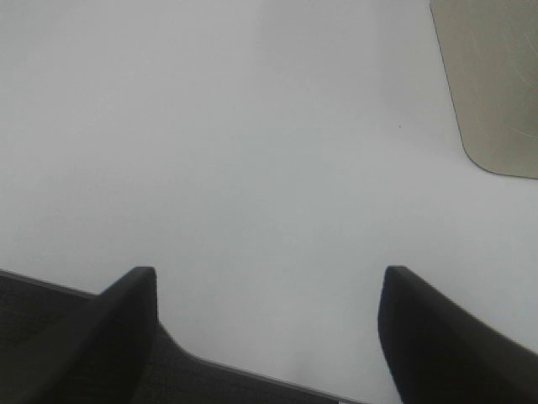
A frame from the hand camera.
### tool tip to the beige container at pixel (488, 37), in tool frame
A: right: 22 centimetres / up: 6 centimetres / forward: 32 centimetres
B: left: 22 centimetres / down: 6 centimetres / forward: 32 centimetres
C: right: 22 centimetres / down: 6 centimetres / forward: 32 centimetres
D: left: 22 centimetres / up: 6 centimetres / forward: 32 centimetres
A: right: 22 centimetres / up: 6 centimetres / forward: 32 centimetres

